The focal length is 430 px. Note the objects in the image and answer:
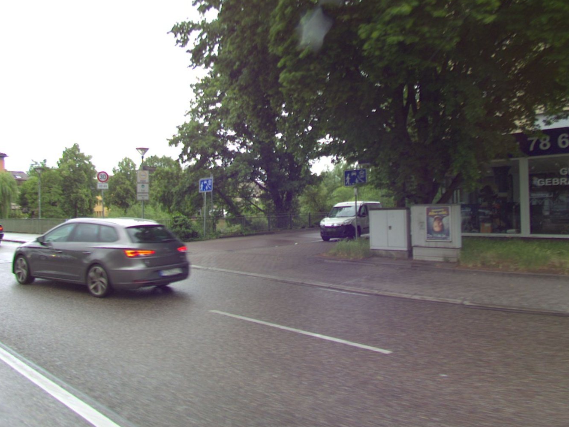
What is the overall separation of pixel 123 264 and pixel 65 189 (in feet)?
232

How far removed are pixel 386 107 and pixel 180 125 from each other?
57.2 ft

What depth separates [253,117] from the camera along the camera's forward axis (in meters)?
13.2

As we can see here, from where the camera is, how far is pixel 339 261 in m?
12.5

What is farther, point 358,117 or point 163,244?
point 358,117

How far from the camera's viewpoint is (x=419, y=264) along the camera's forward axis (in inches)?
446

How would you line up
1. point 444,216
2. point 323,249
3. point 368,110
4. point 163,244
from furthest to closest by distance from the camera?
point 323,249
point 368,110
point 444,216
point 163,244

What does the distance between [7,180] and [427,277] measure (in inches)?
2463

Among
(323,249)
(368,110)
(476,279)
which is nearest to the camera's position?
(476,279)

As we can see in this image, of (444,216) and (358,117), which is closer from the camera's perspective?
(444,216)

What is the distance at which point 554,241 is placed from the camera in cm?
1421

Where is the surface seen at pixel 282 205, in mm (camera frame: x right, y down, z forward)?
(-169, -557, 30748)

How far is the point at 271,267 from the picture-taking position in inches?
464

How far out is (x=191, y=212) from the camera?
31.3 meters

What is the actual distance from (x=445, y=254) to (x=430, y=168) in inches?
97.1

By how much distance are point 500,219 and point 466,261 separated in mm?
9342

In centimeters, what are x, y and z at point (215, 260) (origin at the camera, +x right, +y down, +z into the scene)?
(-128, 85, 791)

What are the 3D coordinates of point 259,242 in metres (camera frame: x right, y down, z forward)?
(-1.21, 1.31, 19.99)

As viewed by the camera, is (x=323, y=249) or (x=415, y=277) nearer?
(x=415, y=277)

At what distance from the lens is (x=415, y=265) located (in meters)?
11.2

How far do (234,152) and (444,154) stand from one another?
1711cm

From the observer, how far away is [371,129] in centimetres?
1097

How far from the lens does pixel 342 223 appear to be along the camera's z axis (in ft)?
64.3
